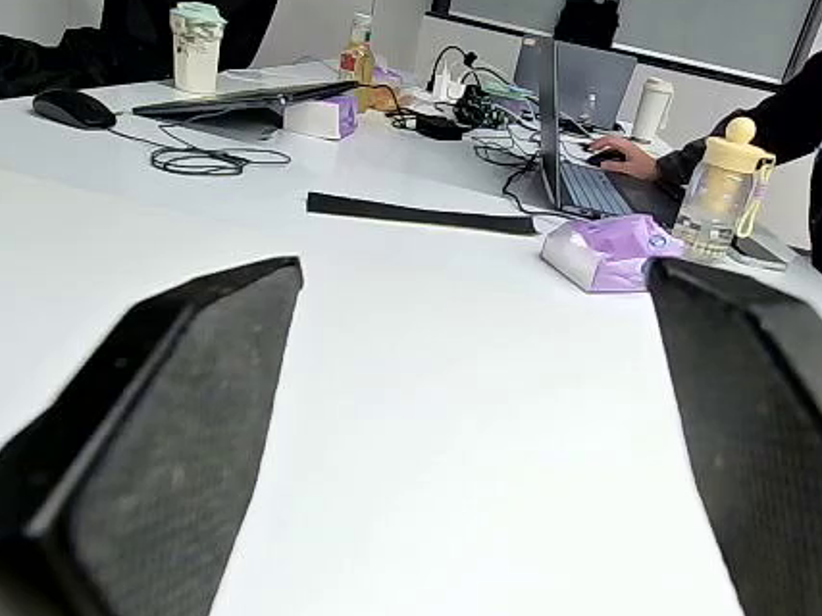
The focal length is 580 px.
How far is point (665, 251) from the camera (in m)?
0.599
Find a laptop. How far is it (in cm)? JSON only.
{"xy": [582, 189], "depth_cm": 92.5}
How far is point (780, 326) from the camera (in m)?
0.068
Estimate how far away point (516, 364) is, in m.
0.432
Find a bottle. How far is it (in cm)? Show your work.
Position in the image: (728, 183)
Edges: (691, 179), (760, 203)
Span in the image = √((760 − 691)² + (203 − 179)²) = 73 px
Real span ≈ 9.1 cm
Distance = focal length × real span ÷ span in the image = 580 × 9.1 ÷ 73 = 72.3 cm
